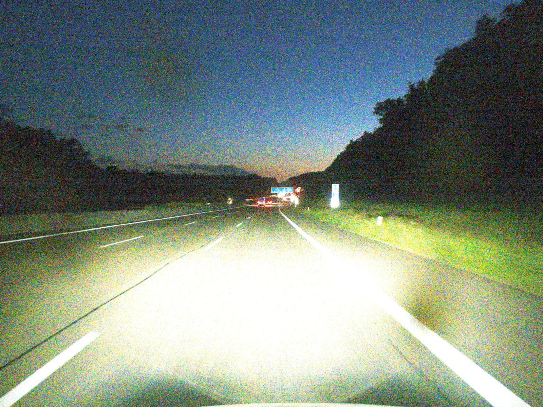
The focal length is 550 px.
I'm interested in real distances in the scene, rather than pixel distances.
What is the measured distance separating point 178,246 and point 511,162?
1688 centimetres

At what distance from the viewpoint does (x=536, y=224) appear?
18.0 meters

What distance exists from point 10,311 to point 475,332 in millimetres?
6269

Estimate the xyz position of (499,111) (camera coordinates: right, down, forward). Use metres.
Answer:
(14.70, -5.66, 35.05)

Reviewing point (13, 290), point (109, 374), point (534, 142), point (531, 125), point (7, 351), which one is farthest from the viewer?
point (531, 125)

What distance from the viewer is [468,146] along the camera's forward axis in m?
39.3

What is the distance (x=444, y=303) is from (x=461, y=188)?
2111 cm

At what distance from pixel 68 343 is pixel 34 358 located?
64 centimetres

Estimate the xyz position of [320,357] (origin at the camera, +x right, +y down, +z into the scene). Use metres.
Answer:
(0.50, 1.49, 5.57)

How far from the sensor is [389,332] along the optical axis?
264 inches

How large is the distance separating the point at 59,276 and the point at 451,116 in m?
37.9

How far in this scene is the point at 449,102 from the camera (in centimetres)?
4810

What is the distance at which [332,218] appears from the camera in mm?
46189

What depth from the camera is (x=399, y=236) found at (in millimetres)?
20806

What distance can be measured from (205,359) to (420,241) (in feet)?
46.8

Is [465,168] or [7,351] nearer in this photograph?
[7,351]

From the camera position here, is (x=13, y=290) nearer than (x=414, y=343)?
No

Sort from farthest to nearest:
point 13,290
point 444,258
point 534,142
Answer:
point 534,142 > point 444,258 > point 13,290

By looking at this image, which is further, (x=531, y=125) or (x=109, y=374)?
(x=531, y=125)

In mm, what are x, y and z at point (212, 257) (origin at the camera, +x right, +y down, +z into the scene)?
(-1695, 1496, 15947)

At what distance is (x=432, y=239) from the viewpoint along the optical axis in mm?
17712

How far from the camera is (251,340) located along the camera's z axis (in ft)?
20.7

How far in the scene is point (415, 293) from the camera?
971cm
